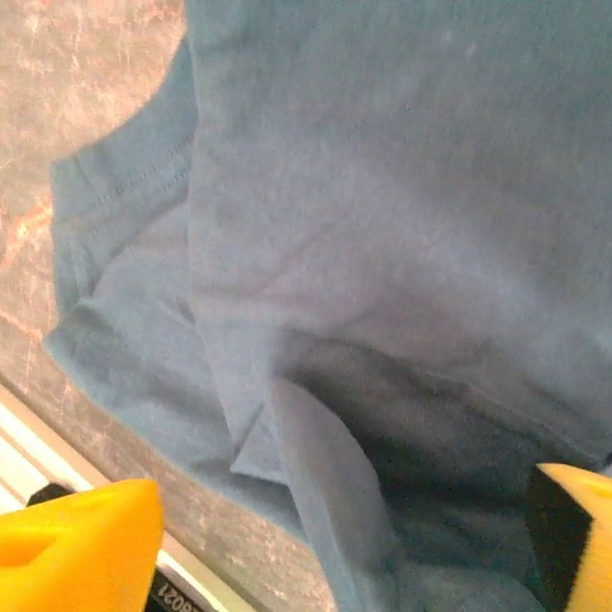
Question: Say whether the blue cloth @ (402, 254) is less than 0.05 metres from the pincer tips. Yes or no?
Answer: No.

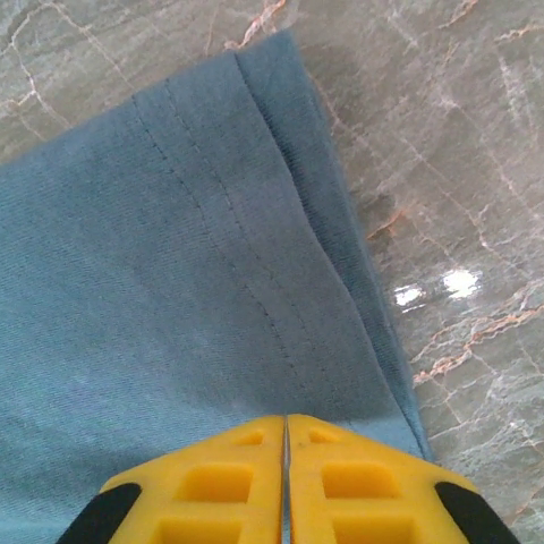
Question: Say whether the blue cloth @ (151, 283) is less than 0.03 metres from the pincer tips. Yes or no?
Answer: No.

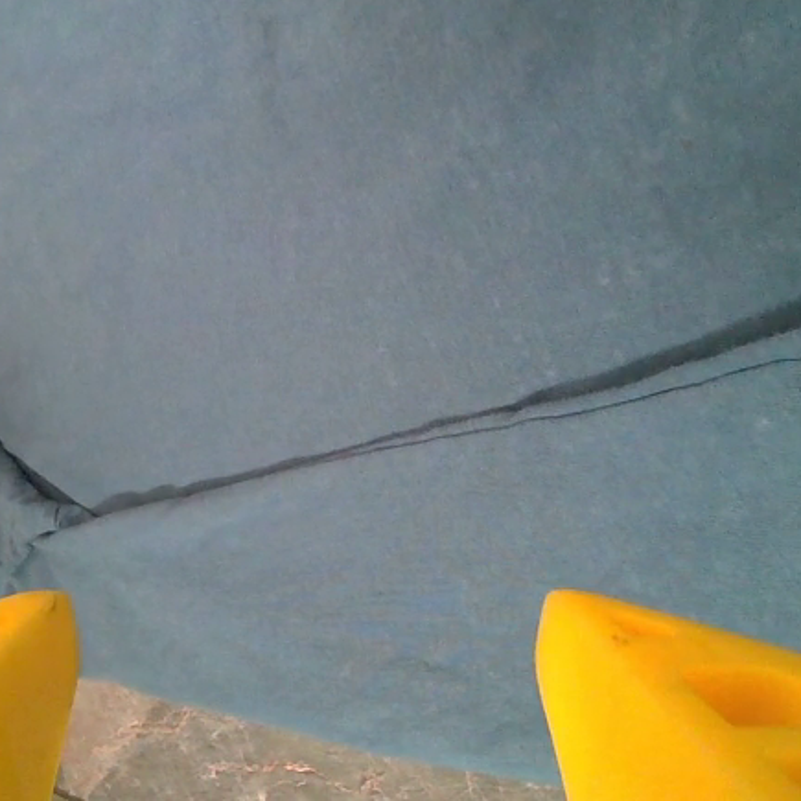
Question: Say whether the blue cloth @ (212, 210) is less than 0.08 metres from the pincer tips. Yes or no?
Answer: No.

